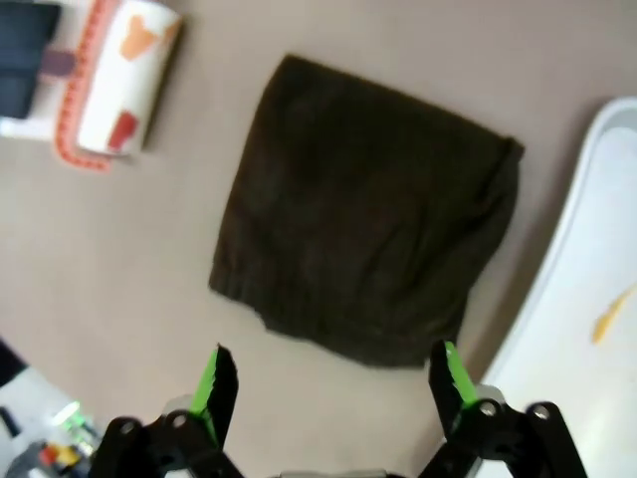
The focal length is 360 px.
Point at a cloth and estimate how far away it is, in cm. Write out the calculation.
Pixel: (372, 199)
Edges: (237, 176), (484, 264)
Size in pixels = √((484 - 237)² + (264 - 176)²) = 262 px
Actual size ≈ 16.2 cm
Depth = focal length · actual size / size in pixels = 360 · 16.2 / 262 = 22.3 cm
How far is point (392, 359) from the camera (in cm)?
22.9
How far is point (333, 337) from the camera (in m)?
0.230
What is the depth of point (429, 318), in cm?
21.1
